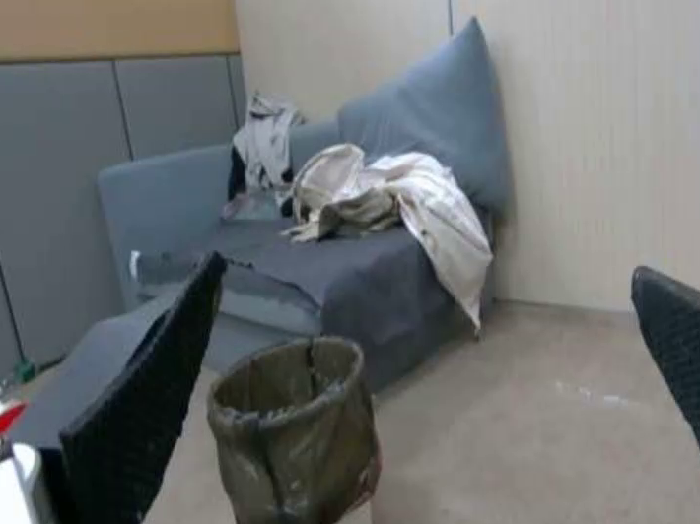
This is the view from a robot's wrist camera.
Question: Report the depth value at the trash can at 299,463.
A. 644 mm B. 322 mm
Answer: A

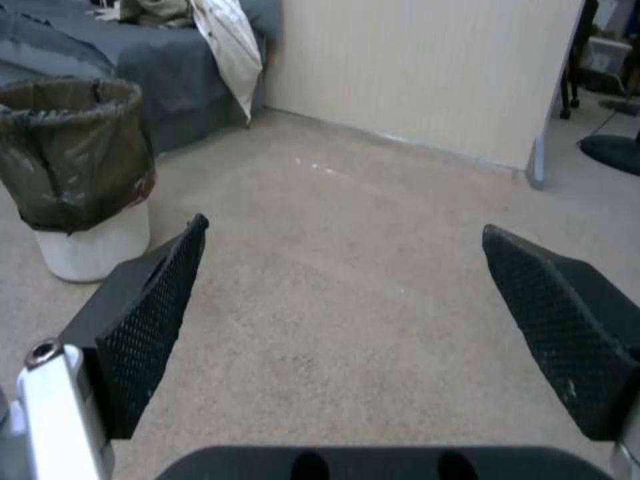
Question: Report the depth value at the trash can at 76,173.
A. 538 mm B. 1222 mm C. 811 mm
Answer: A

